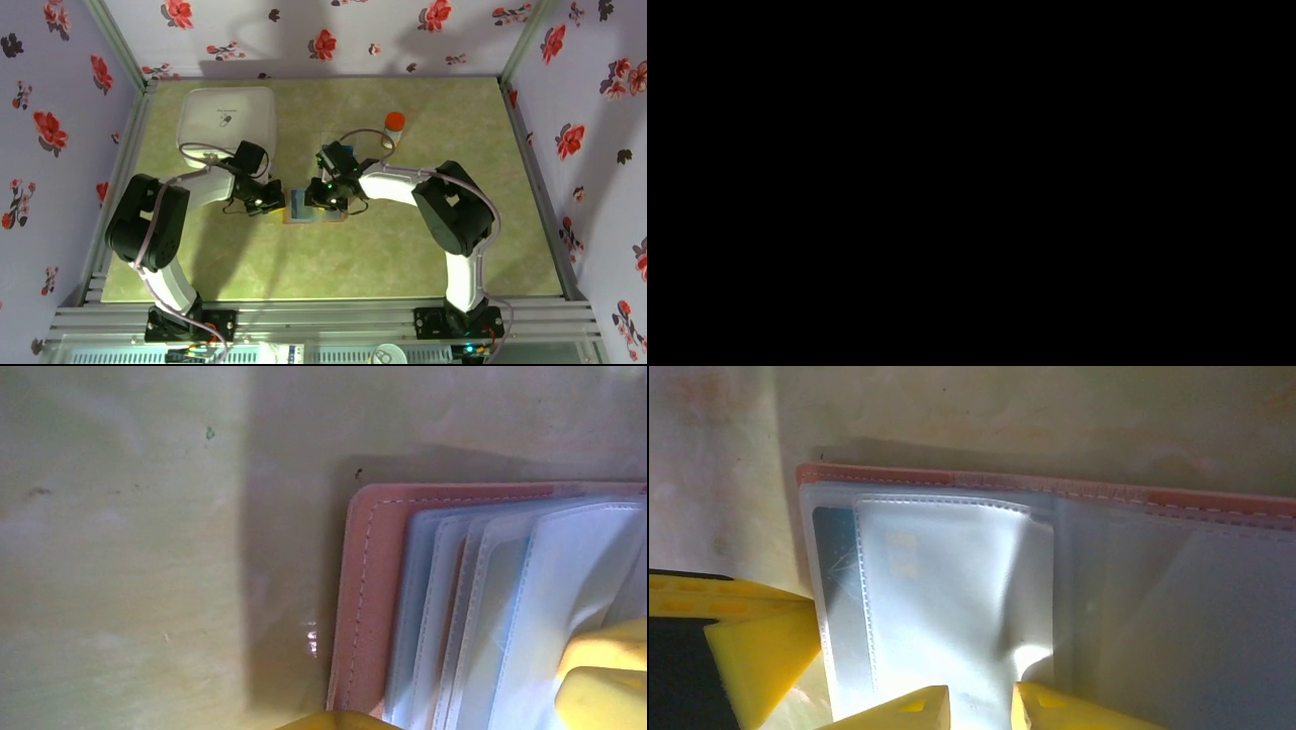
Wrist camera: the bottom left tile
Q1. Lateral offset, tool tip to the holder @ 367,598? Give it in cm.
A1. Right by 0.6 centimeters.

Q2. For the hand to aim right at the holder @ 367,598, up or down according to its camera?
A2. Up.

